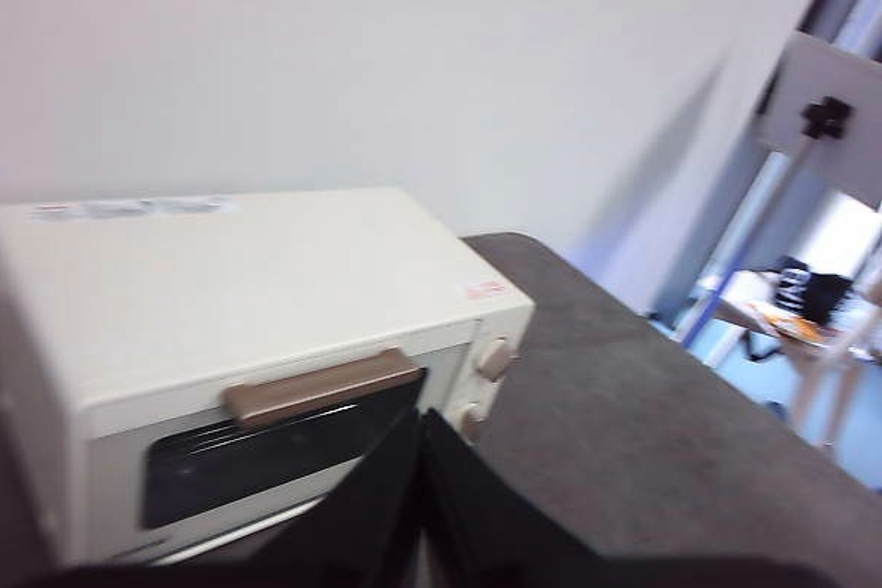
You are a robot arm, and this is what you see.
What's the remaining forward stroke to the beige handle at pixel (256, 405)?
9.5 in
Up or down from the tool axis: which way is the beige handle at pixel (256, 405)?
down
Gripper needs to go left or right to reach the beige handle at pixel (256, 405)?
left
